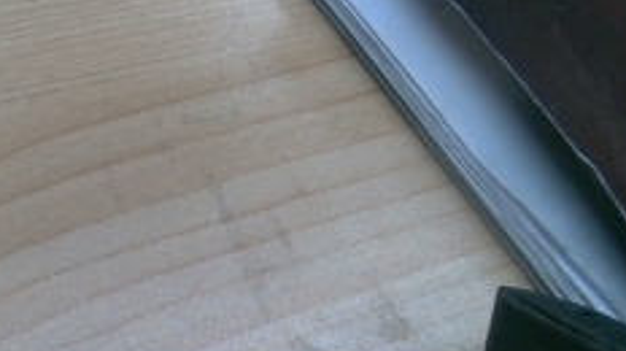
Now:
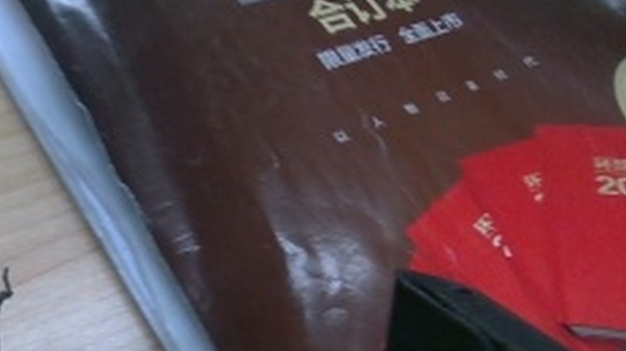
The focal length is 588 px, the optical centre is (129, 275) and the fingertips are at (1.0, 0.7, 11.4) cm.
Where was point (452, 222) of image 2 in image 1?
out of view
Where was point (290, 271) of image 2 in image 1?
out of view
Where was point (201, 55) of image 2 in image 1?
out of view
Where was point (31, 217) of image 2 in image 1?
[476, 299]
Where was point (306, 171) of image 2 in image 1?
out of view
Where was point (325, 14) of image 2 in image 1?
out of view
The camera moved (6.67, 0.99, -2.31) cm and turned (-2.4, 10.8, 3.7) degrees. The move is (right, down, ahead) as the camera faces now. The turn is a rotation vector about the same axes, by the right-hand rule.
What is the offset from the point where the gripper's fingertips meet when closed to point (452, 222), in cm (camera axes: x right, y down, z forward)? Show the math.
Same point in image 1: out of view, so can't triangulate
Depth by eye: about 14.9 cm
Right of the camera = (x - centre x) * depth / focal length = (452 - 129) * 14.9 / 588 = 8.2 cm
Down from the camera = (y - centre y) * depth / focal length = (222 - 275) * 14.9 / 588 = -1.3 cm
Offset = (right, down, depth) - fingertips = (8.2, -1.3, 14.9) - (1.0, 0.7, 11.4) = (7.2, -2.0, 3.5) cm
Would the fingertips close on that exact spot? no
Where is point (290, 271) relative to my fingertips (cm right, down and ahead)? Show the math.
Same point in image 1: out of view, so can't triangulate
Depth by eye: about 13.8 cm
Right of the camera = (x - centre x) * depth / focal length = (290 - 129) * 13.8 / 588 = 3.8 cm
Down from the camera = (y - centre y) * depth / focal length = (271 - 275) * 13.8 / 588 = -0.1 cm
Offset = (right, down, depth) - fingertips = (3.8, -0.1, 13.8) - (1.0, 0.7, 11.4) = (2.8, -0.8, 2.4) cm
Would the fingertips close on that exact spot? no
